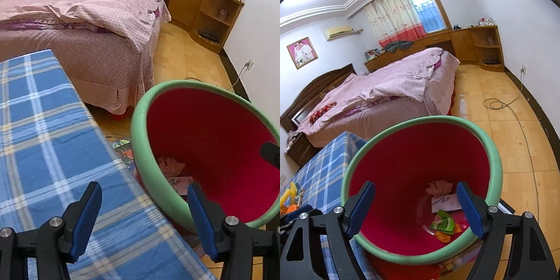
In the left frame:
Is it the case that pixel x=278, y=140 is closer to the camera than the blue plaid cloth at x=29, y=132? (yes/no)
no
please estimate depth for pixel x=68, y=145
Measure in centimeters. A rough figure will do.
about 20 centimeters
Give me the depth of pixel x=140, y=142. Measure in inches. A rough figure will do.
about 7 inches
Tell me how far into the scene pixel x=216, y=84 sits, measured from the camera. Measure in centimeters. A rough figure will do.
about 152 centimeters
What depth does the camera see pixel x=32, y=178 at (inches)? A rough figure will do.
about 6 inches
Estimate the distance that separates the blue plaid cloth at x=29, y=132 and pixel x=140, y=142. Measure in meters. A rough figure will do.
about 0.14 meters
